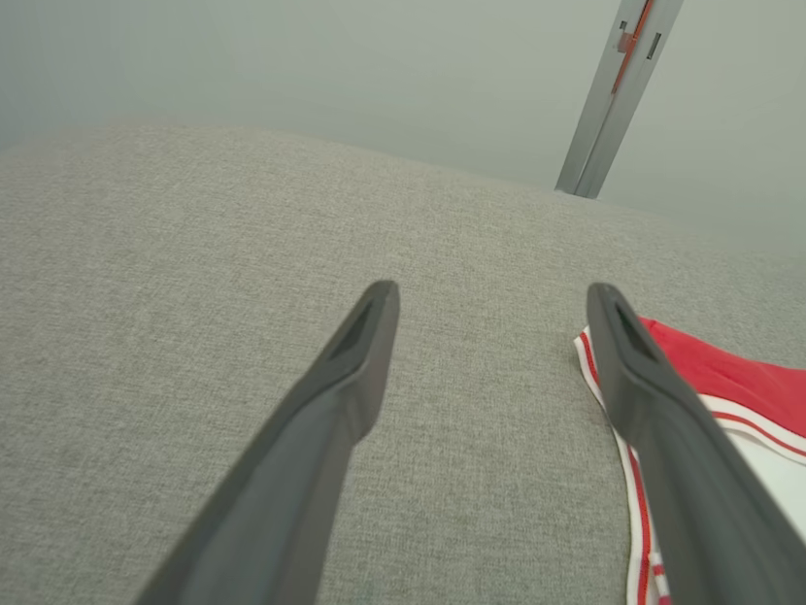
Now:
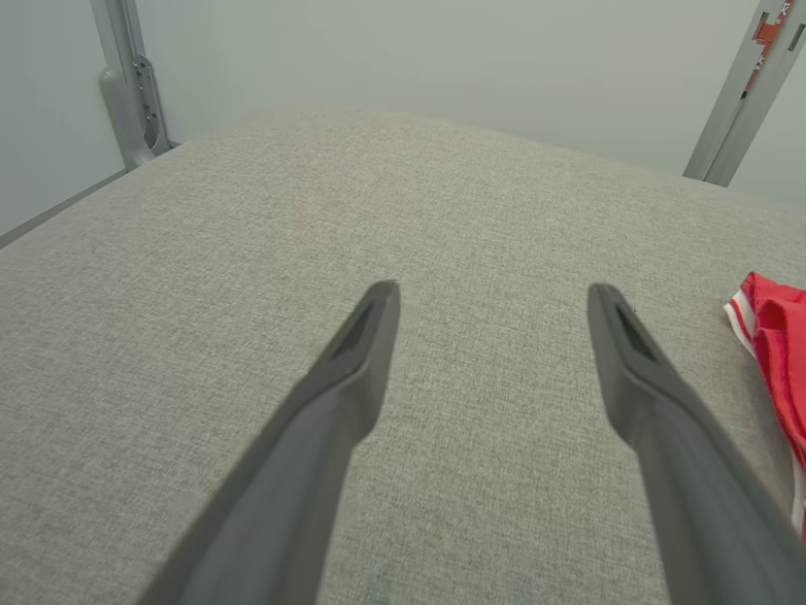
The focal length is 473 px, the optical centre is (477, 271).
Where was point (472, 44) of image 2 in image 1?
[332, 46]
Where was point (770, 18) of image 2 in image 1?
[628, 27]
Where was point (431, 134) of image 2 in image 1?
[267, 153]
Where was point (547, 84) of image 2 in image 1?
[415, 90]
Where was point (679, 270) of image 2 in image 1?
[526, 303]
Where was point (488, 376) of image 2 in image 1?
hidden
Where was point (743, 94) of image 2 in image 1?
[608, 103]
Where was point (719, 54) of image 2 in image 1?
[582, 62]
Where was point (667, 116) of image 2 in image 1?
[537, 123]
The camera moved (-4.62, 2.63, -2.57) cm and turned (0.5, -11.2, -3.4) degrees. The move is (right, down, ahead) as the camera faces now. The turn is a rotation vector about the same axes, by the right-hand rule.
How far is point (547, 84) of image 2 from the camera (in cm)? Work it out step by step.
Match in image 1: (415, 90)
Lens distortion: small
With the camera's turn undone = (415, 90) rotated by (-0.5, 11.2, 3.4) degrees = (518, 95)
Shift in x = 518 - 547 = -29 px
Pixels from centre = 518 - 477 = 41 px
Depth = (focal length * move right - pixels from centre * move ahead) / shift = (473 * (-4.62) - 41 * (-2.57)) / (-29) = (-2185.26 - (-105.37)) / (-29) = -2079.89 / (-29) = 71.7 cm
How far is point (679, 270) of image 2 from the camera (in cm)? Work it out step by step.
Match in image 1: (526, 303)
Lens distortion: small
With the camera's turn undone = (526, 303) rotated by (-0.5, 11.2, 3.4) degrees = (620, 314)
Shift in x = 620 - 679 = -59 px
Pixels from centre = 620 - 477 = 143 px
Depth = (focal length * move right - pixels from centre * move ahead) / shift = (473 * (-4.62) - 143 * (-2.57)) / (-59) = (-2185.26 - (-367.51)) / (-59) = -1817.75 / (-59) = 30.8 cm
